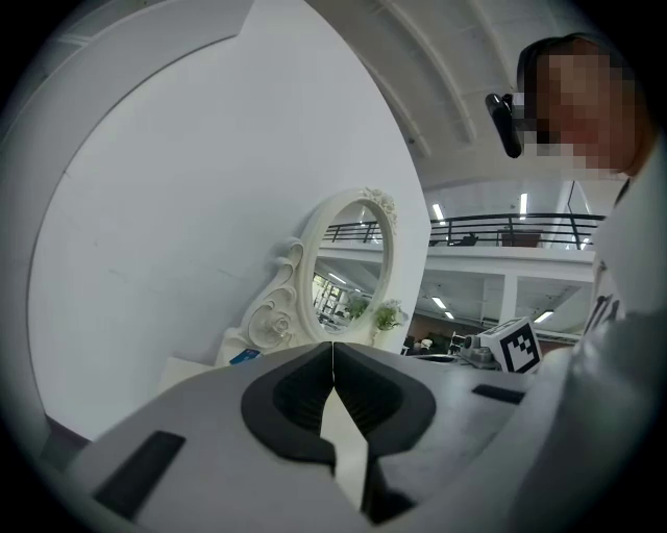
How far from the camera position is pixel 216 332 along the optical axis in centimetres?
37.6

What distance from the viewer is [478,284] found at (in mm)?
2681

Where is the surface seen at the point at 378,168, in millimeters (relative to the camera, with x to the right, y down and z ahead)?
(261, -548, 772)

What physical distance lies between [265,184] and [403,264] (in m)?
0.879

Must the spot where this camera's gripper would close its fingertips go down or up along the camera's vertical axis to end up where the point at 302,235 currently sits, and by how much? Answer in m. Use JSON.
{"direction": "up", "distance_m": 0.148}

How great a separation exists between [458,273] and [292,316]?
3456 millimetres

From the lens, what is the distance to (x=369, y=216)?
0.710 meters

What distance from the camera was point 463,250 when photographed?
8.391ft

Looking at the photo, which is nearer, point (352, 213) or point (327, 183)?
point (327, 183)

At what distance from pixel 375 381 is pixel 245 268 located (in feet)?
1.482

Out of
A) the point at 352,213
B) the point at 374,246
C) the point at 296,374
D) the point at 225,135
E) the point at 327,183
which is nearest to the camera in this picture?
the point at 296,374

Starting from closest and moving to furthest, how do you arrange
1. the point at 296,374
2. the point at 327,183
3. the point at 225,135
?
1. the point at 296,374
2. the point at 225,135
3. the point at 327,183

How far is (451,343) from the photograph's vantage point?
535.6cm

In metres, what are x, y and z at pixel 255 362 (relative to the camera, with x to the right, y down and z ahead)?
(-0.044, 0.056, 0.079)

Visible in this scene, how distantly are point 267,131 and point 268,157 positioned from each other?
0.104 m

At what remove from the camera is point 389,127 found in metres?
0.861

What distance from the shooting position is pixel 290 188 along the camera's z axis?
1.588ft

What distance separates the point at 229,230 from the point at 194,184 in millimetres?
166

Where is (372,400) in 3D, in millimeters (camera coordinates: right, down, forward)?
(22, 71, 67)

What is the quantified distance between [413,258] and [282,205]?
949mm

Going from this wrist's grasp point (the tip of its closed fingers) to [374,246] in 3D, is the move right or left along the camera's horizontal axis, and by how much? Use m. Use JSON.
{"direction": "right", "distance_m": 0.206}

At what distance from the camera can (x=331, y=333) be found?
1.887ft

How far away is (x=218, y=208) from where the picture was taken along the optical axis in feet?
1.198

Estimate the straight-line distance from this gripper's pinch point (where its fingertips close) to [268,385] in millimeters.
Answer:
64

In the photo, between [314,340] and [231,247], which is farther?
[314,340]

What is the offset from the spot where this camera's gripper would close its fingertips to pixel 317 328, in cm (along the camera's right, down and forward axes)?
(-5.5, 14.9, 38.6)

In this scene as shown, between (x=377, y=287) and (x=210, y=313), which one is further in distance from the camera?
(x=377, y=287)
